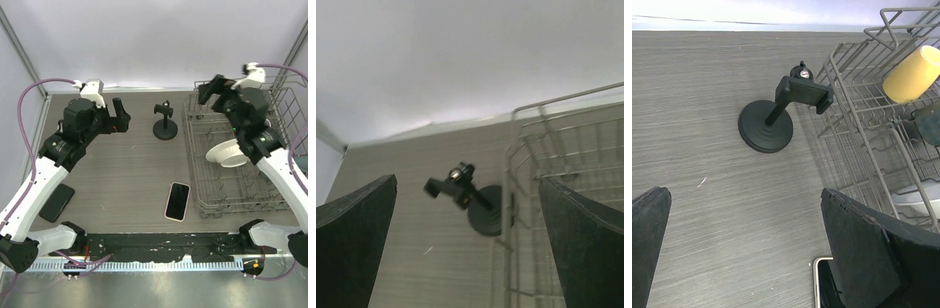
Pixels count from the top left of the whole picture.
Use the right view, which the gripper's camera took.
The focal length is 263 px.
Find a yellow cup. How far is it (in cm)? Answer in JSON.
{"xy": [914, 73], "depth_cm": 52.0}
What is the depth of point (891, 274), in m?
0.080
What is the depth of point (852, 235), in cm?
10.8
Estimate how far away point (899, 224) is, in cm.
9.3
